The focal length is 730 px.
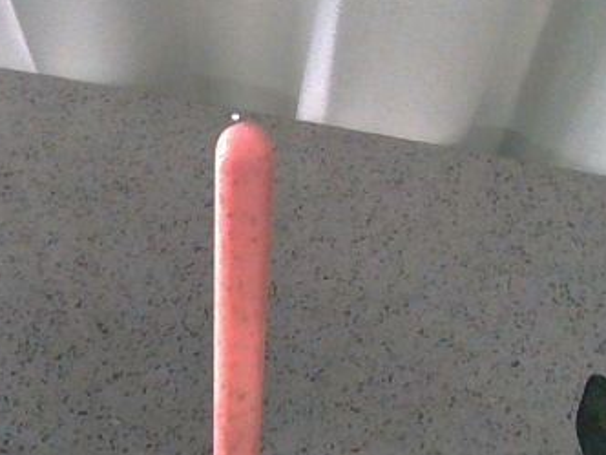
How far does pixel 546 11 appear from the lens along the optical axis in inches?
13.94

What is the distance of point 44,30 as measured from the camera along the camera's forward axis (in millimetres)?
385

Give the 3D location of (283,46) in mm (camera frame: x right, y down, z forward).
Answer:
(-11, -97, 393)

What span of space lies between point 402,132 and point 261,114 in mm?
76

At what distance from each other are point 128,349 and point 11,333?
52mm

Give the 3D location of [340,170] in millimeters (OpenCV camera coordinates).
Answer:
(18, -29, 377)

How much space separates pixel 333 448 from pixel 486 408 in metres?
0.064

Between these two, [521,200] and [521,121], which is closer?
[521,200]

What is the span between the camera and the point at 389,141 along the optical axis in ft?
1.289

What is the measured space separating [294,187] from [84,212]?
4.13 inches

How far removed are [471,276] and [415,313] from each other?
0.114ft

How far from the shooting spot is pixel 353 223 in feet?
1.165

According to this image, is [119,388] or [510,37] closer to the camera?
[119,388]

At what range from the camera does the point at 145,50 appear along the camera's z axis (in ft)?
1.331

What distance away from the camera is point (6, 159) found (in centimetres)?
36.6

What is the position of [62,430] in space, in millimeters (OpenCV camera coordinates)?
(-94, 80, 275)

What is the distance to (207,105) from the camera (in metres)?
0.403

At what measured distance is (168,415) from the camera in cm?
28.3

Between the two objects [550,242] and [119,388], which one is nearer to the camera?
[119,388]

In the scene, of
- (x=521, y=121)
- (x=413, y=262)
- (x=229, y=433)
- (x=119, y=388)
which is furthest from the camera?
(x=521, y=121)

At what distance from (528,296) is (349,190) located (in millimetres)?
96

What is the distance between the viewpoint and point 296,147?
38.5 centimetres

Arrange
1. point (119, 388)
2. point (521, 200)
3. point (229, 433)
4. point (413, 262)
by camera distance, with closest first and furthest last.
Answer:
point (229, 433) → point (119, 388) → point (413, 262) → point (521, 200)
